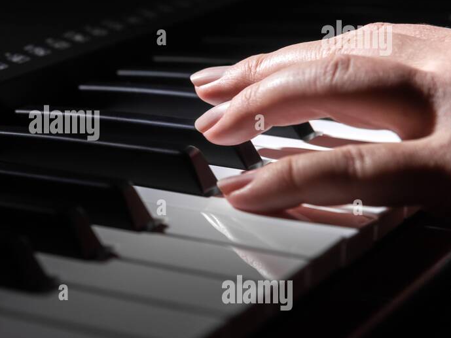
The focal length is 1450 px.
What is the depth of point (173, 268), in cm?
41.3
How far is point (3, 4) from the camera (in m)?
0.588
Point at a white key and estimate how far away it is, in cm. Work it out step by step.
Position in the image: (198, 256)
Edges: (99, 237), (300, 273)
Apparent size = sqrt((300 - 99)^2 + (273 - 237)^2) = 204 px
Physical size: about 5.9 cm
Distance = focal length * physical size / apparent size = 1450 * 5.9 / 204 = 41.9 cm
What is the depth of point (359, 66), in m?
0.473
